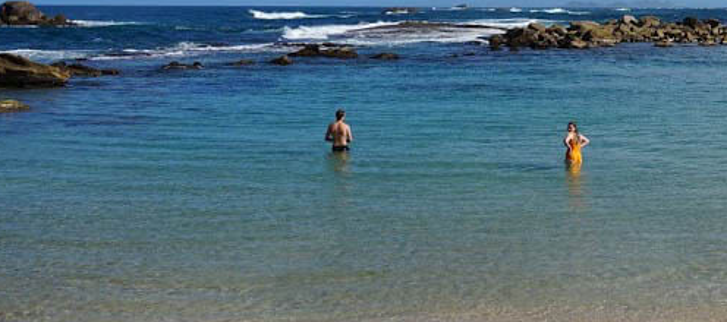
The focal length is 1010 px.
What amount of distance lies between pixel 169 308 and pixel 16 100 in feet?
71.4

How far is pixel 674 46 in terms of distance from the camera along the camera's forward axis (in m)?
57.3

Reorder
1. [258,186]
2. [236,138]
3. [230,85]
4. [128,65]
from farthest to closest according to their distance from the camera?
[128,65], [230,85], [236,138], [258,186]

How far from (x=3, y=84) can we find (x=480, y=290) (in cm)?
2766

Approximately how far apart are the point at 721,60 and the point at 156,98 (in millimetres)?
26724

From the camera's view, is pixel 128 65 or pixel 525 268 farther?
pixel 128 65

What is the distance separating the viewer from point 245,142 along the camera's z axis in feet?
65.4

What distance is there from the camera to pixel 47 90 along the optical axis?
108 ft

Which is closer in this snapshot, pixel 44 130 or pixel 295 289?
pixel 295 289

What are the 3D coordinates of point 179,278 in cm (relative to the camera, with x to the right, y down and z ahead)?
(-164, 107, 984)

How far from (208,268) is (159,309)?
1265 mm

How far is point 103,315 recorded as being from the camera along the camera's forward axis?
8871 millimetres

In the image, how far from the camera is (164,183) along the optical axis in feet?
50.0

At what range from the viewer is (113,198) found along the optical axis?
14.2 meters

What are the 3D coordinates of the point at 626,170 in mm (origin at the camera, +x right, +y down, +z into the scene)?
(4079, 163, 15304)

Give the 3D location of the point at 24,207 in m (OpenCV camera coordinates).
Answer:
(-4.18, 0.55, 13.78)

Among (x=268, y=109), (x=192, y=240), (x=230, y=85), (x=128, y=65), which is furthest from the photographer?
(x=128, y=65)

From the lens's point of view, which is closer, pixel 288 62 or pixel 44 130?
pixel 44 130

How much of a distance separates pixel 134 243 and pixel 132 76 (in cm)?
2796

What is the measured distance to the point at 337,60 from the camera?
155 ft

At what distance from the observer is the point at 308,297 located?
905 cm

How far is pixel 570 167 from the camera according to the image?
1540 cm

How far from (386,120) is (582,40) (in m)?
36.9
